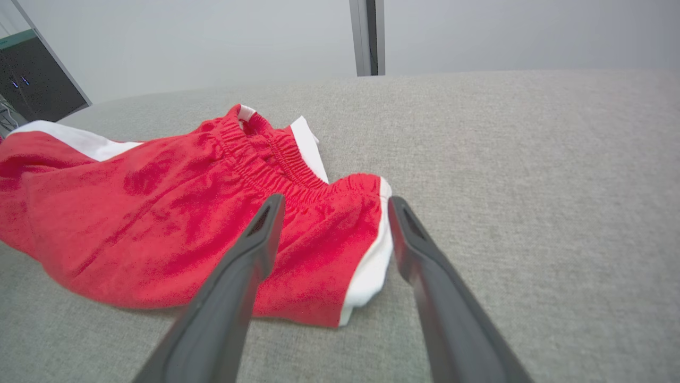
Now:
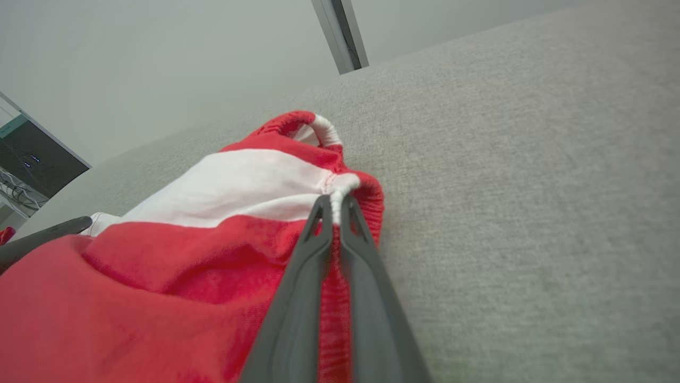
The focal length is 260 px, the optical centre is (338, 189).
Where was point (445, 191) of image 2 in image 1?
[439, 174]
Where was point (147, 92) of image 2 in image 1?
[170, 45]
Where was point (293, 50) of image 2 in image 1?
[321, 43]
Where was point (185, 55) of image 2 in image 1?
[218, 19]
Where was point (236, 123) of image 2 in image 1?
[268, 93]
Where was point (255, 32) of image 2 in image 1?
[291, 17]
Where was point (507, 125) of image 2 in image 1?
[490, 141]
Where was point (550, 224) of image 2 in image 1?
[502, 204]
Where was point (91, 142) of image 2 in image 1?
[97, 78]
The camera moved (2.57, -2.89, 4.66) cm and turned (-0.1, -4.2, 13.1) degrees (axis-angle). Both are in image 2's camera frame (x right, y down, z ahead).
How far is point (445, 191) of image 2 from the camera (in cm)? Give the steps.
Match in image 1: (439, 174)
Lens distortion: small
Without the rotation = (439, 174) rotated by (0.1, 4.2, -13.1) degrees = (455, 148)
Shift in y = 148 − 191 = -43 px
Pixels from centre = 148 − 189 = -41 px
Depth = (focal length × move down − pixels from centre × move ahead) ÷ shift = (260 × (-2.89) − (-41) × 4.66) ÷ (-43) = (-751.4 − (-191.06)) ÷ (-43) = -560.34 ÷ (-43) = 13.0 cm
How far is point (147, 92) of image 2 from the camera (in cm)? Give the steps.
Match in image 1: (170, 45)
Lens distortion: small
Without the rotation = (170, 45) rotated by (0.1, 4.2, -13.1) degrees = (169, 89)
Shift in x = 169 − 147 = 22 px
Pixels from centre = 169 − 338 = -169 px
Depth = (focal length × move right − pixels from centre × move ahead) ÷ shift = (260 × 2.57 − (-169) × 4.66) ÷ 22 = (668.2 − (-787.54)) ÷ 22 = 1455.74 ÷ 22 = 66.2 cm
